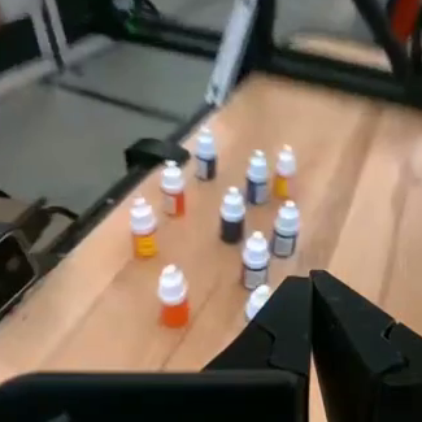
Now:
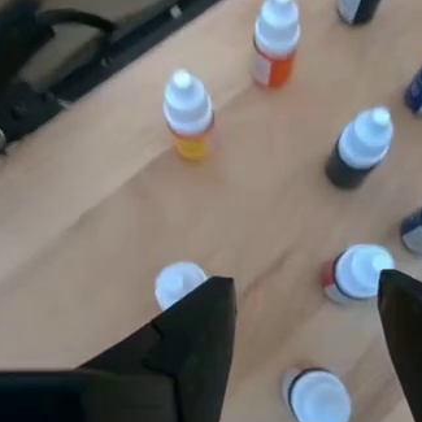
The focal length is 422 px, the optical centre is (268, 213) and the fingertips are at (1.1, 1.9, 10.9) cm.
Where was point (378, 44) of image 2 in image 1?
[221, 188]
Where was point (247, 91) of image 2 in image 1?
[165, 219]
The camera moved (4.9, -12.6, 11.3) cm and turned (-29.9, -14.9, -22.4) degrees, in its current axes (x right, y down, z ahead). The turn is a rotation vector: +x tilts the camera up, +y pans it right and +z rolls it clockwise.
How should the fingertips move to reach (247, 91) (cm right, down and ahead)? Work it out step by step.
Same point in image 1: (165, 219)
Lens distortion: small
Corrected for the turn = (165, 219) rotated by (29.9, 14.9, 22.4) degrees = (323, -38)
Disparity in y = -38 - 91 = -129 px
Pixels from centre = -38 - 213 = -251 px
Depth = (focal length * move down - pixels from centre * move ahead) / disparity = (422 * (-12.6) - (-251) * 11.3) / (-129) = (-5317.2 - (-2836.3)) / (-129) = -2480.9 / (-129) = 19.2 cm
Right of the camera = (x - centre x) * depth / focal length = (247 - 268) * 19.2 / 422 = -1.0 cm
Down from the camera = (y - centre y) * depth / focal length = (91 - 213) * 19.2 / 422 = -5.6 cm
Offset = (right, down, depth) - fingertips = (-1.0, -5.6, 19.2) - (1.1, 1.9, 10.9) = (-2.1, -7.5, 8.3) cm
Between the fingers? no
